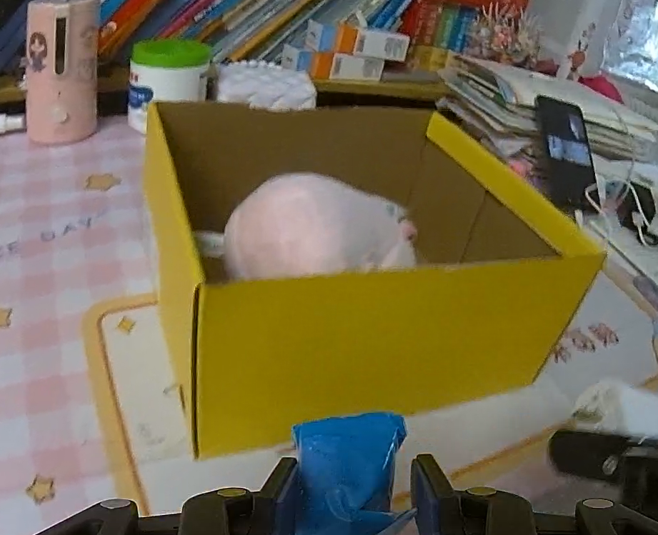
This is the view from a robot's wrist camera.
At what distance from the camera does the spot at <403, 101> appear?
1) 84.1 cm
2) 165.9 cm
Answer:
1) 84.1 cm
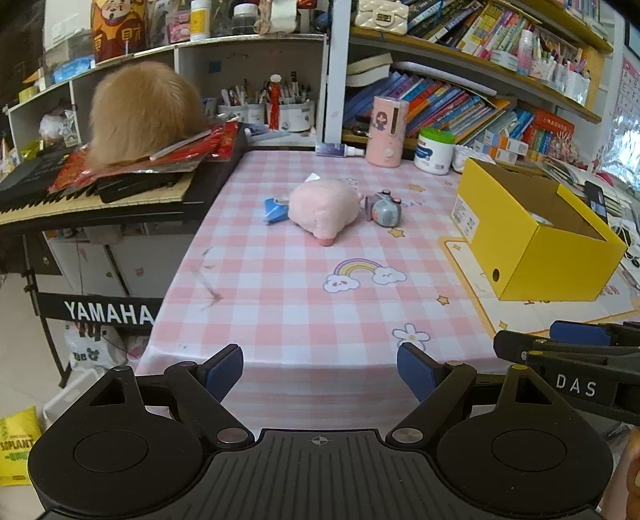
At what distance from the camera does the spot at <133, 237> appear?
1) 93.3 cm
2) 51.3 cm
3) 169.9 cm
Answer:
1) 93.3 cm
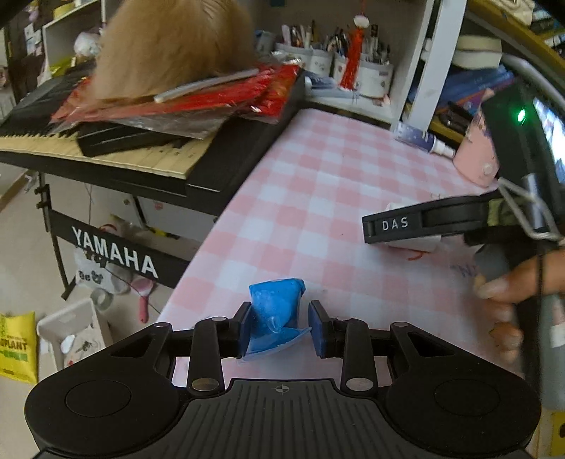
At what distance from the camera does the spot at <441, 171> appear?
1) 36.8 cm
2) 80.7 cm
3) 176.7 cm
Answer:
1) 36.8 cm
